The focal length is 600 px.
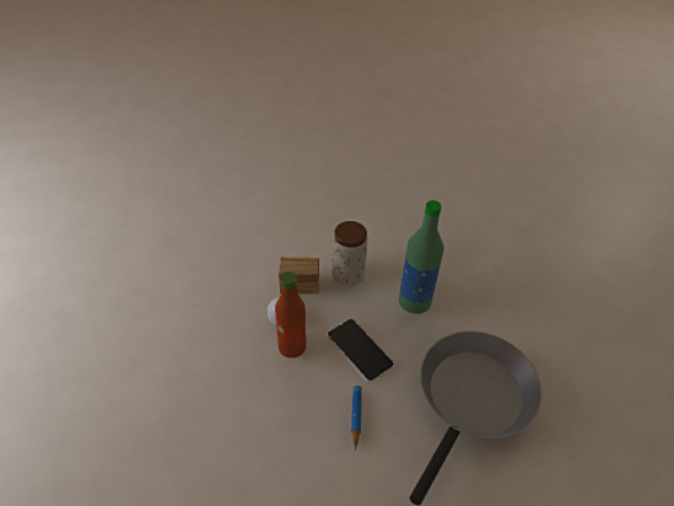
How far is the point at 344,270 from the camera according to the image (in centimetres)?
135.6

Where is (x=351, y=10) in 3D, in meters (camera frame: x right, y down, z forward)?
(0.058, -0.954, 2.329)

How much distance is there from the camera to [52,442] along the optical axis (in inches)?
44.45

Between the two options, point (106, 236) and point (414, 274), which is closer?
point (414, 274)

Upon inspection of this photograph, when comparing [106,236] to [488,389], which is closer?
[488,389]

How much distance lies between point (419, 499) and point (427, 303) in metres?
0.451

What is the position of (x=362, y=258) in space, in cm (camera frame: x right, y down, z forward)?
(5.8, 1.2, 134.2)

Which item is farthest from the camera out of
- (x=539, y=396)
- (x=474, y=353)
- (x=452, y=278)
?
(x=452, y=278)

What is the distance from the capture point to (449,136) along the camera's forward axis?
1795 millimetres

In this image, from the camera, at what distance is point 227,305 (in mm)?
1354

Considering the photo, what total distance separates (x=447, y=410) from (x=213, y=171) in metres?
0.916

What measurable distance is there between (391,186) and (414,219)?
13.9cm

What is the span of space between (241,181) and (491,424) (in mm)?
907

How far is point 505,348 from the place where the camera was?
1256 mm

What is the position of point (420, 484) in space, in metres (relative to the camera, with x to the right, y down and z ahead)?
(0.143, 0.395, 1.025)

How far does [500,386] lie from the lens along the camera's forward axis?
4.031 ft

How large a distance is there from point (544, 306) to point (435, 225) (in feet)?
1.279

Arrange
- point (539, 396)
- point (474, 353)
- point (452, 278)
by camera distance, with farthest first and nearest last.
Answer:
1. point (452, 278)
2. point (474, 353)
3. point (539, 396)

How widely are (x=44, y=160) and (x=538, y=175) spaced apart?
139.7 cm

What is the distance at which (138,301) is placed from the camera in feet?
4.445

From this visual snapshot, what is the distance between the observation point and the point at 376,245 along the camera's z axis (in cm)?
149.0

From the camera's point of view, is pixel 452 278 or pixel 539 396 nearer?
pixel 539 396

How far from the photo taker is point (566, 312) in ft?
4.476
